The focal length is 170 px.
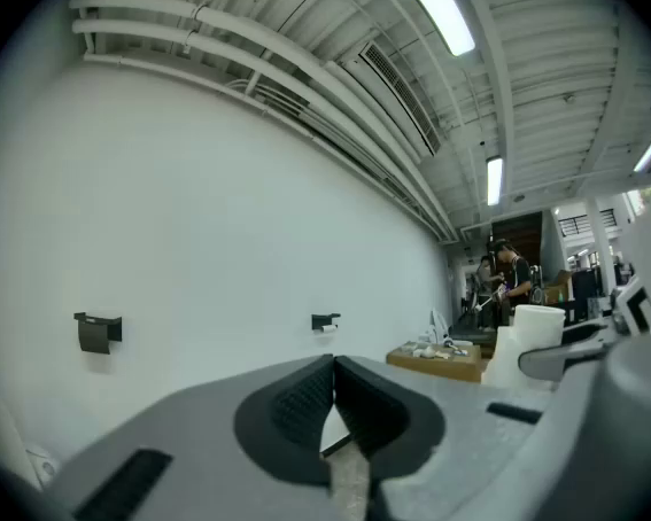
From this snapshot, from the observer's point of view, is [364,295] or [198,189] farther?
[364,295]

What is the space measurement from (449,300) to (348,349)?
13.075 feet

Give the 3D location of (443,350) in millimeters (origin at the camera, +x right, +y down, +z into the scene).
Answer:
(1148, 878, 1345)

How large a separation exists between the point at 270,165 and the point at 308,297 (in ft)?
2.95

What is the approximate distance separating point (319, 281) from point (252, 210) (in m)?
0.60

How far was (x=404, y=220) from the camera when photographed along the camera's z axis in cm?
241.8

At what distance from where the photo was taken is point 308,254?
112.4 centimetres

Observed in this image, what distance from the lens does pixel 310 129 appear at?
1338mm

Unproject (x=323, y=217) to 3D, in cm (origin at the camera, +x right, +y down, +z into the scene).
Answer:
(-1.9, -32.6, 128.9)

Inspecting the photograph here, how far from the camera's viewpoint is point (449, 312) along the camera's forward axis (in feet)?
11.90

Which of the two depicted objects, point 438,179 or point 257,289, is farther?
point 438,179

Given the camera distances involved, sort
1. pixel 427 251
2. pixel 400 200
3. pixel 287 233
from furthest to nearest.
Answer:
1. pixel 427 251
2. pixel 400 200
3. pixel 287 233

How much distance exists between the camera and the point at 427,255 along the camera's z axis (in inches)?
115.58

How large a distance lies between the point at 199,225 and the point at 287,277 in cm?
53.6

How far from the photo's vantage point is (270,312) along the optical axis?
2.879 ft

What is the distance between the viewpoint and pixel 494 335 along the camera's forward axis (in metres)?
2.23

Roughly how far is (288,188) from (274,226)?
31.3cm

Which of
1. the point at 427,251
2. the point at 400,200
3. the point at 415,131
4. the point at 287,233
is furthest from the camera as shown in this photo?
the point at 427,251

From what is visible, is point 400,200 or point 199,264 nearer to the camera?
point 199,264

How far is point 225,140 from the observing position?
0.87 metres

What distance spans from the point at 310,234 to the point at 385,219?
3.890ft

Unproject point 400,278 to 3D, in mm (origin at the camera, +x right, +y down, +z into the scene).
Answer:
(893, 210, 1951)

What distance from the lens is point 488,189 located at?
5.658ft
